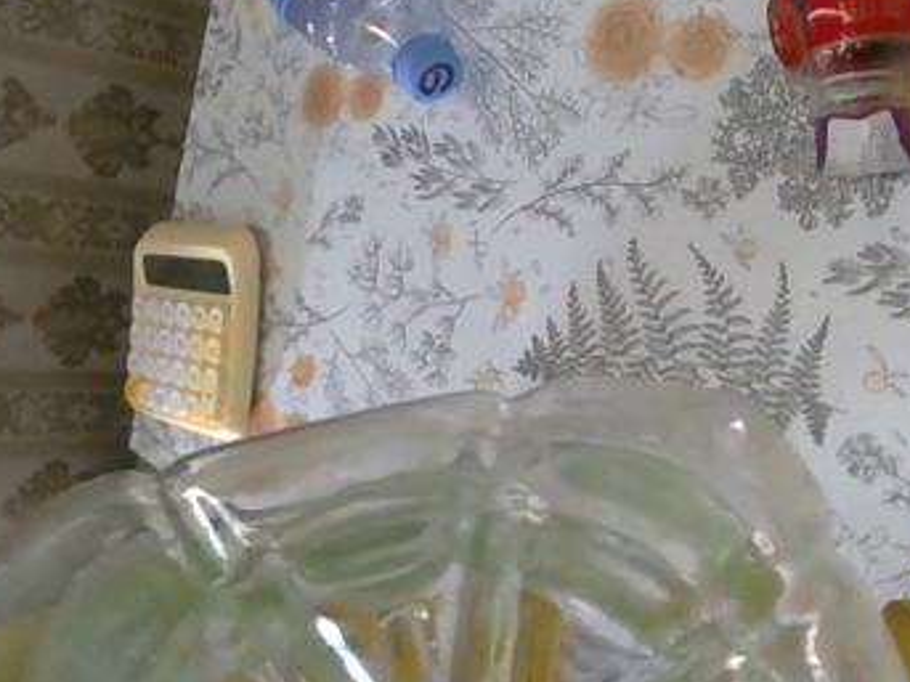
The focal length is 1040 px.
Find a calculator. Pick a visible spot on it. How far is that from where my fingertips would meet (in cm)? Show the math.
Where the fingertips would meet: at (495, 656), depth ≈ 9.3 cm
Calculator: at (200, 325), depth ≈ 64.6 cm
Ahead = object depth - fingertip depth = 64.6 - 9.3 = 55.3 cm
Right of the fingertips ≈ -17.7 cm
Down from the fingertips ≈ 0.4 cm
Distance = sqrt(ahead^2 + right^2 + down^2) = sqrt(55.3^2 + (-17.7)^2 + 0.4^2) = 58.1 cm
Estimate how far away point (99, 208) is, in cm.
75.4
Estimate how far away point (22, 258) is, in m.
0.722
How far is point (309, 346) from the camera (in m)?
0.607
